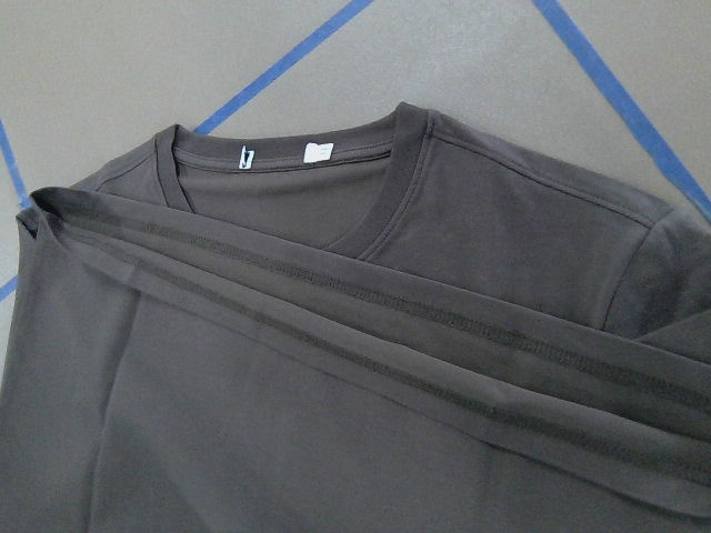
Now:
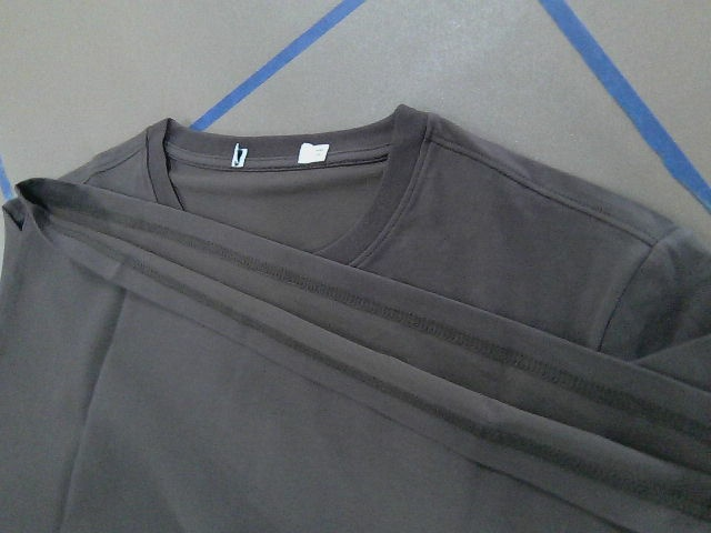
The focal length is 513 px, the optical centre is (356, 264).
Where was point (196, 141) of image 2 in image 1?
[204, 146]
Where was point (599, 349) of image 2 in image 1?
[603, 328]
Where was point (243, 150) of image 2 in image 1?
[250, 152]
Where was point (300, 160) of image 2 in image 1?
[306, 159]
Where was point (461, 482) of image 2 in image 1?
[474, 463]
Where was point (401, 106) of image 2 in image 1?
[402, 103]
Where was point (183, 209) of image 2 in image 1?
[194, 211]
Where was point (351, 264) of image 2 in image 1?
[359, 258]
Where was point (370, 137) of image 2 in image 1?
[373, 134]
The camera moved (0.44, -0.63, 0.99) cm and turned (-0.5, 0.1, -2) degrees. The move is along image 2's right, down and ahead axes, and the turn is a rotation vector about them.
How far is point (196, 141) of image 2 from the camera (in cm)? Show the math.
In image 1: (204, 146)
Lens distortion: small
Corrected for the turn = (204, 146) rotated by (0.5, -0.1, 2) degrees = (207, 136)
Parallax in x = 207 - 196 = 11 px
Pixels from centre = 207 - 356 = -149 px
Depth = (focal length · move right - pixels from centre · move ahead) / parallax = (513 · 0.44 - (-149) · 0.99) / 11 = (225.72 - (-147.51)) / 11 = 373.23 / 11 = 33.9 cm
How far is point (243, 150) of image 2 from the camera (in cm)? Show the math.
In image 1: (250, 152)
Lens distortion: small
Corrected for the turn = (250, 152) rotated by (0.5, -0.1, 2) degrees = (253, 144)
Parallax in x = 253 - 243 = 10 px
Pixels from centre = 253 - 356 = -103 px
Depth = (focal length · move right - pixels from centre · move ahead) / parallax = (513 · 0.44 - (-103) · 0.99) / 10 = (225.72 - (-101.97)) / 10 = 327.69 / 10 = 32.8 cm
